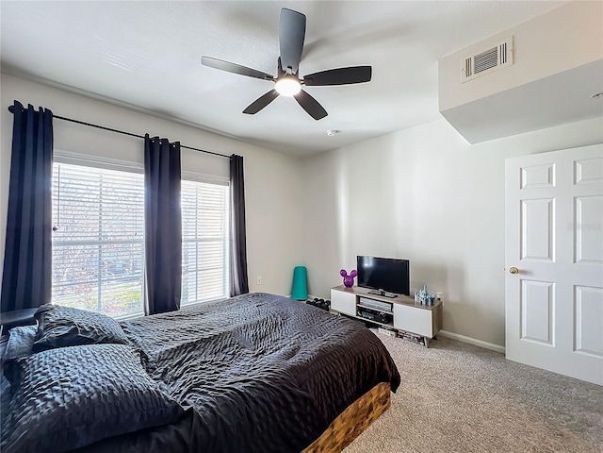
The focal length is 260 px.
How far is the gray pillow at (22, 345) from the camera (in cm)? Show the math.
Endpoints: (19, 326), (19, 358)
Actual span ≈ 16.7 cm
Span in the image = 358 - 326 = 32 px
Depth = focal length · actual span / span in the image = 260 · 16.7 / 32 = 135.7 cm
